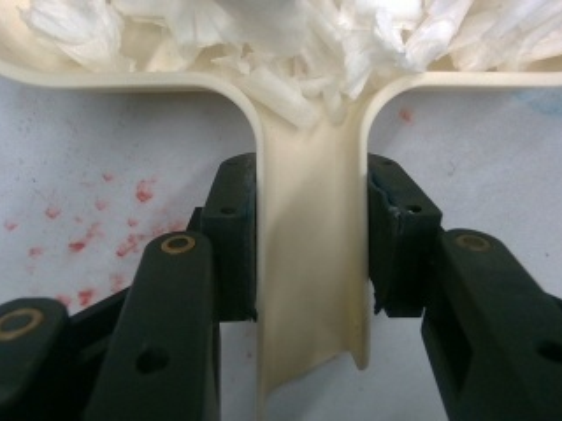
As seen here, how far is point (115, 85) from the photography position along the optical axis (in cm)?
7.8

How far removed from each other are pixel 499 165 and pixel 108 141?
11.3 centimetres

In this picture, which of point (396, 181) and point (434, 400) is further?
point (434, 400)

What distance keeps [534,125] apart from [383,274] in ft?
0.245

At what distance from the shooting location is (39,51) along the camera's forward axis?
0.295ft

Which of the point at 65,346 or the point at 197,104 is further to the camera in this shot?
the point at 197,104

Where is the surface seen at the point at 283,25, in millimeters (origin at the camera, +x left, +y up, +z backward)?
(-1, 40, -82)

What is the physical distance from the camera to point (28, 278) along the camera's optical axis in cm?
11.1

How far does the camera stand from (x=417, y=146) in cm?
11.0

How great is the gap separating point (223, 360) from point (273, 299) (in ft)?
0.113

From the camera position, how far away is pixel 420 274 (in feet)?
0.230

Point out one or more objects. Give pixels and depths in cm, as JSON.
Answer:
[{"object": "paper scraps", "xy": [327, 34], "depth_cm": 8.2}]

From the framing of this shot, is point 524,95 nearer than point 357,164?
No

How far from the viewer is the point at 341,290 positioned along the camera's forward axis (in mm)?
97

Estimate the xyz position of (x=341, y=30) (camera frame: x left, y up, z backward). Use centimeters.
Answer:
(-1.3, 3.9, -8.2)

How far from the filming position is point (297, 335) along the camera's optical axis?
98 mm

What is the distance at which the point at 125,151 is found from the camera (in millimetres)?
107

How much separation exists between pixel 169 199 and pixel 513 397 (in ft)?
0.300
